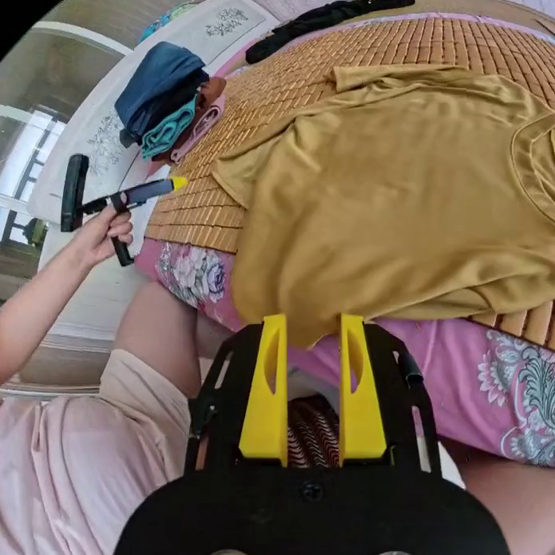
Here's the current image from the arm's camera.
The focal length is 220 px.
Question: What's the straight distance from the surface at (x=267, y=290) over to the surface at (x=236, y=293), in cm? Round it.
Answer: approximately 5 cm

Question: camera distance: the surface at (x=180, y=327) less than the surface at (x=236, y=293)? Reply YES or NO.
Answer: NO

Question: depth check: the surface at (x=259, y=183) vs the surface at (x=267, y=290), which is farther
Answer: the surface at (x=259, y=183)

Question: How much farther into the scene does the surface at (x=348, y=116) lie than the surface at (x=474, y=461), in cm? Round it.
Answer: approximately 18 cm

Question: Could you work out the distance between the surface at (x=348, y=116) and the surface at (x=474, y=461), in cm? Round it.
Answer: approximately 48 cm

